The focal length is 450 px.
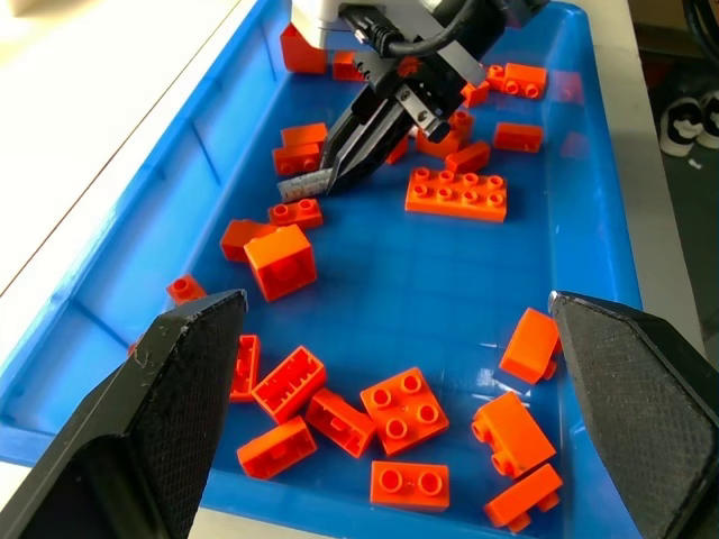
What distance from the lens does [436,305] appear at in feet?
0.742

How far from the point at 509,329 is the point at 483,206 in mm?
75

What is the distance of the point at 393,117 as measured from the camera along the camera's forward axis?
0.769ft

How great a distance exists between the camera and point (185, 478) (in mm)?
67

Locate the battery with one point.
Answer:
(303,181)

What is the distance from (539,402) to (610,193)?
10.0 cm

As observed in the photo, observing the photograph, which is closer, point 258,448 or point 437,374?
point 258,448

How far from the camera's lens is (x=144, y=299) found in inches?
8.06

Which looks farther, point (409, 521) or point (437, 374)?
point (437, 374)

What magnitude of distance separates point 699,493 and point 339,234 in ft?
0.677

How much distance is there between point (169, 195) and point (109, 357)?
3.18 inches

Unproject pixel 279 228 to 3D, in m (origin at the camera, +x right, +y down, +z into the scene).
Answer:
(-0.040, -0.023, 0.223)

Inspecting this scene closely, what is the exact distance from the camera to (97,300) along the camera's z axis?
179 millimetres

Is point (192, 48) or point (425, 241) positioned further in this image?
point (192, 48)

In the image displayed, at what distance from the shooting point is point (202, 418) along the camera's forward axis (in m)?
0.073

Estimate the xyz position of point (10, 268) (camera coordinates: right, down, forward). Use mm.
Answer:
(-186, -3, 233)

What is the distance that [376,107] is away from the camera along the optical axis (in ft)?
0.840

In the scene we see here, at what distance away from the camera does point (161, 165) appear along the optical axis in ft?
0.690
